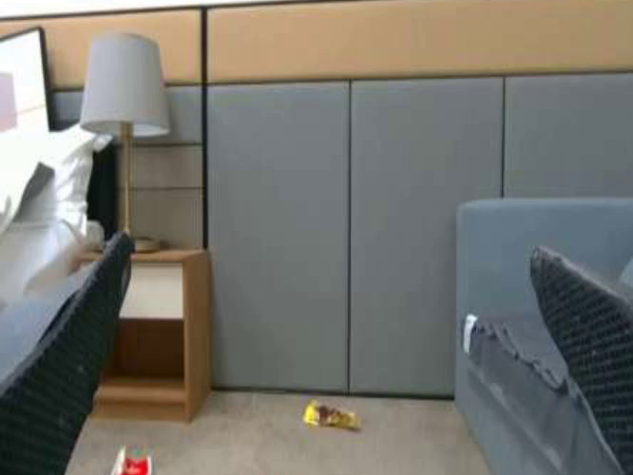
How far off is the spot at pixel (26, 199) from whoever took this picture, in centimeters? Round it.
137
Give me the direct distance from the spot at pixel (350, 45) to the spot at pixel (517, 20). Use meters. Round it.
0.56
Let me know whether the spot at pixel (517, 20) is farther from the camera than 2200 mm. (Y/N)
N
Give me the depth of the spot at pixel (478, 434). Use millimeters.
1305
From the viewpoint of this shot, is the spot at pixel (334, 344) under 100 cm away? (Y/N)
N
